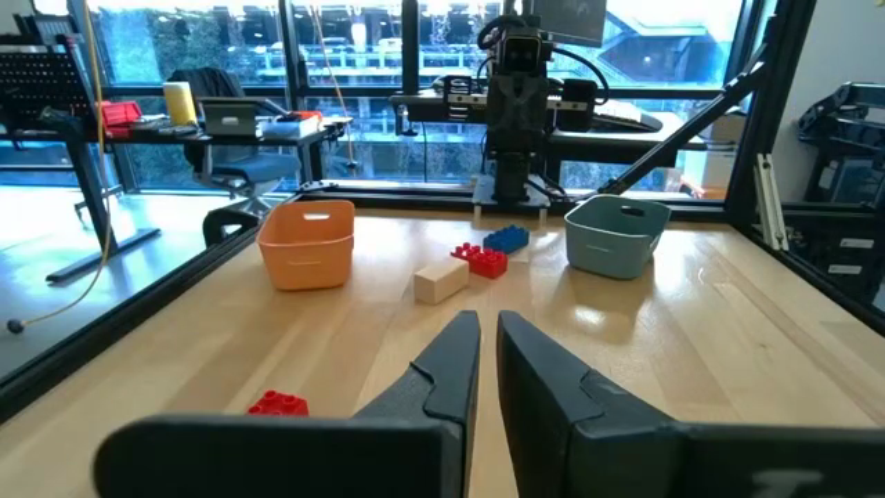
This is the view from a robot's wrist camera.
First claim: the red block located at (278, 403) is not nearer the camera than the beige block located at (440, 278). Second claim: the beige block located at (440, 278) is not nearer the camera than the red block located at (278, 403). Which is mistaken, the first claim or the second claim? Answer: the first claim
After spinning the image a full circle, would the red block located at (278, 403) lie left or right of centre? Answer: left
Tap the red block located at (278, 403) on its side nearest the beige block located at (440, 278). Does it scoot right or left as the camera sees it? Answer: left
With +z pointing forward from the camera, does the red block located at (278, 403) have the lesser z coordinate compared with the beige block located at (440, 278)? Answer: yes
